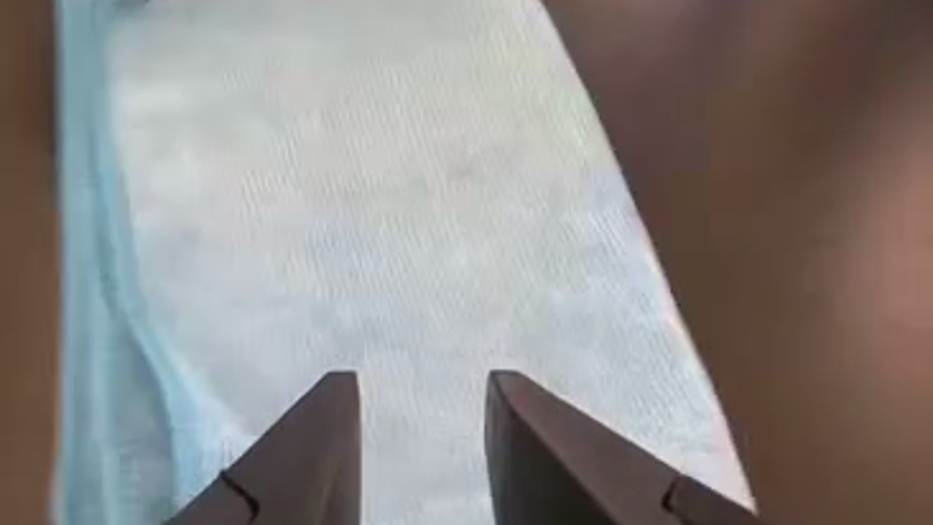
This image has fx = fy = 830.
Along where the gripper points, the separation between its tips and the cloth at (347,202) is 12.8 centimetres.
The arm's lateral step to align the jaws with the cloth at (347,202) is 1.2 centimetres to the left.
